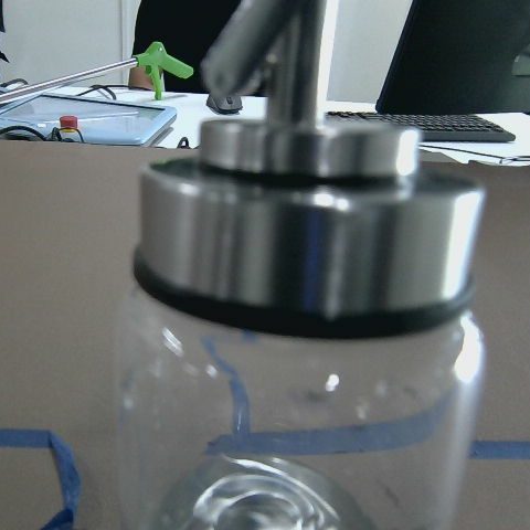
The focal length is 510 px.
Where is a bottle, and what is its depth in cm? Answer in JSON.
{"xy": [243, 436], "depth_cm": 24.0}
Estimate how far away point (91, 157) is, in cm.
54.5
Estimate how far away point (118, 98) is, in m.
1.111
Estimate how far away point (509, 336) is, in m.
0.322
